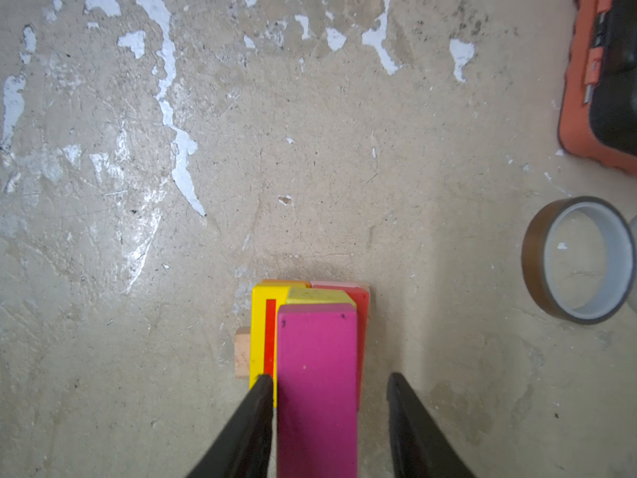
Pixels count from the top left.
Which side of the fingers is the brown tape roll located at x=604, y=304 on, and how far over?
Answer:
22.1 centimeters to the right
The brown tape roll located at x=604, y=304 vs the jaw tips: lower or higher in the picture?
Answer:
Higher
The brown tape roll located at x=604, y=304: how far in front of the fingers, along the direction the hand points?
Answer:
10.4 centimeters
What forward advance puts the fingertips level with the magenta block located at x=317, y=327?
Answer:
0.9 centimeters
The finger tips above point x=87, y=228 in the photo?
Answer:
No
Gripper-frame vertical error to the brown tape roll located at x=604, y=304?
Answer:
5.2 centimeters down
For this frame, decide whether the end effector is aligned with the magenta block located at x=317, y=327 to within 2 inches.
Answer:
Yes
